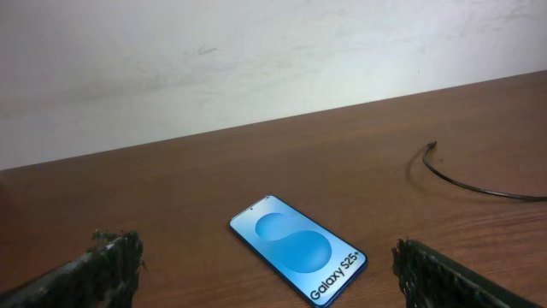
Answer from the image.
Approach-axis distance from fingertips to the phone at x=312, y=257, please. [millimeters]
~140 mm
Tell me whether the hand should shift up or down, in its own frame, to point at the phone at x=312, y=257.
down
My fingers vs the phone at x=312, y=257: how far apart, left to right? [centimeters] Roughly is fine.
right 4 cm
